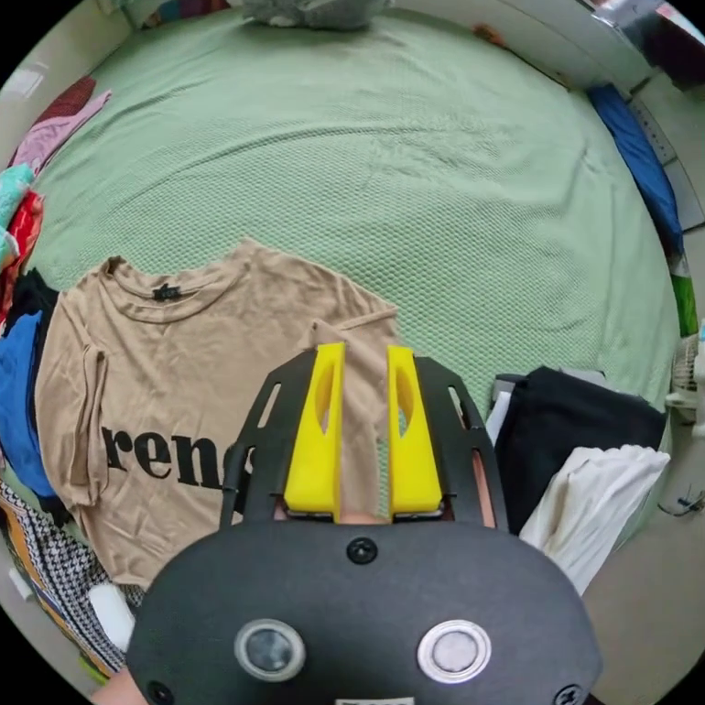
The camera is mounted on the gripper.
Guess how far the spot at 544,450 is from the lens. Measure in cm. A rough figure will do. 19
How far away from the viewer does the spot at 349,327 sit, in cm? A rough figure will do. 27
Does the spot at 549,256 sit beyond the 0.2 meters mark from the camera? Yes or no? Yes.
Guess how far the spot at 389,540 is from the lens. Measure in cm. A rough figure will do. 4
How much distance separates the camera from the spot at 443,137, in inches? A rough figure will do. 12
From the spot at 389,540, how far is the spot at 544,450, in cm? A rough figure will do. 23
